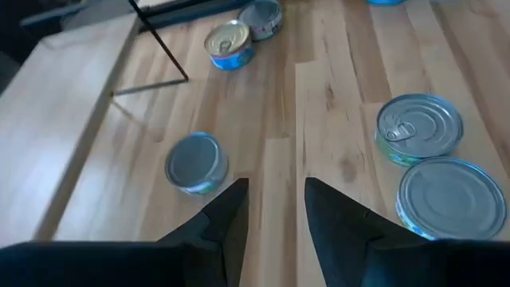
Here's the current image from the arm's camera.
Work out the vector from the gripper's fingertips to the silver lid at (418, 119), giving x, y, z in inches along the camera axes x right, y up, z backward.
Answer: (6.9, 1.9, -7.2)
